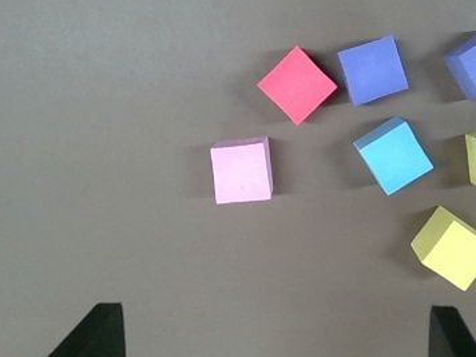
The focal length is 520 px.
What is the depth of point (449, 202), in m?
0.633
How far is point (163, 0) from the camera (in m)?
0.591
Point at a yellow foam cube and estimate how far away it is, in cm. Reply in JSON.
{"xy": [448, 246], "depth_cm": 57.4}
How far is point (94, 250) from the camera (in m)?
0.630
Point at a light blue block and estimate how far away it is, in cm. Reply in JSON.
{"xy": [392, 153], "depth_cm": 56.0}
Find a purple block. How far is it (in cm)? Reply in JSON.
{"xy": [241, 161], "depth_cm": 55.9}
